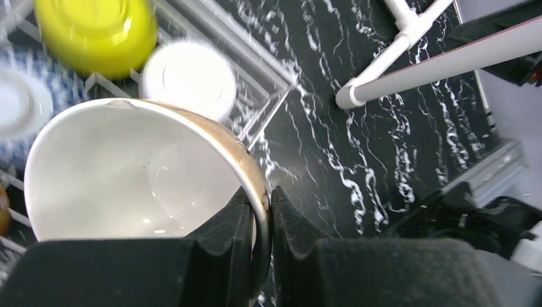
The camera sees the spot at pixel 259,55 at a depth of 40.6 centimetres.
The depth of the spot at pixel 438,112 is 53.5 centimetres.
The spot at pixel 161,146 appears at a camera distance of 16.4 centimetres.
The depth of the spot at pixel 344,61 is 45.8 centimetres.
